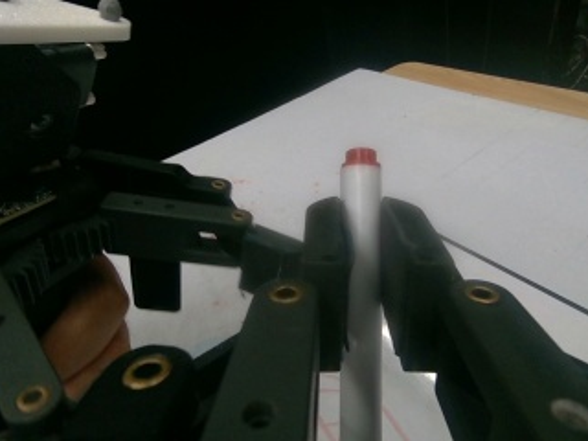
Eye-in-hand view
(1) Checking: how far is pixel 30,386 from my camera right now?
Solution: The camera is 3.1 inches from pixel 30,386.
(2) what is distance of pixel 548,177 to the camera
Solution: 11.9 inches, roughly.
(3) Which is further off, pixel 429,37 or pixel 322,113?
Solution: Probably pixel 429,37.
